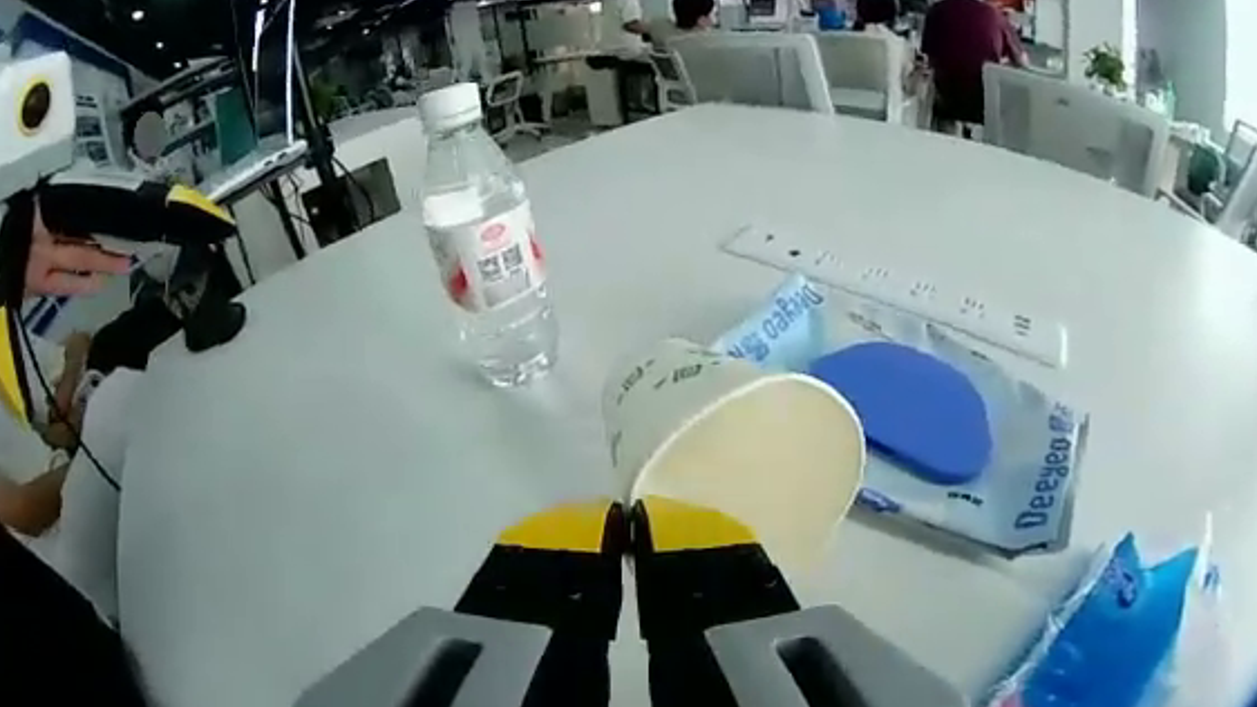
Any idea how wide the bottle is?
Roughly 2 inches.
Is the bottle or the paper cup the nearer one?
The paper cup.
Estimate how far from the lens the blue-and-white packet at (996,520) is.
Roughly 6 inches.
